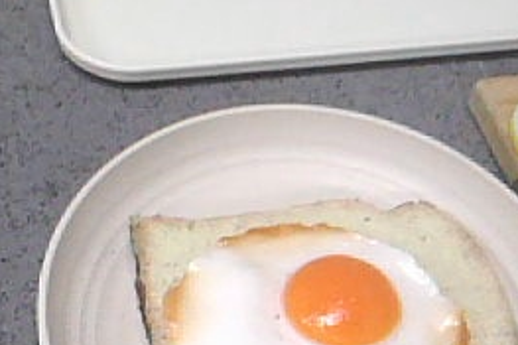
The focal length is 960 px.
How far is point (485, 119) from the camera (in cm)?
43.7
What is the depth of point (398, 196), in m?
0.398
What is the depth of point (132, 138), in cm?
41.6
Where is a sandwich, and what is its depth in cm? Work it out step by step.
Location: (325, 324)
Edge pixels: (151, 344), (512, 314)
Apparent size = √((512 - 151)² + (344 - 314)²) = 362 px
Real size ≈ 13.3 cm
Depth = focal length × real size / apparent size = 960 × 13.3 / 362 = 35.3 cm
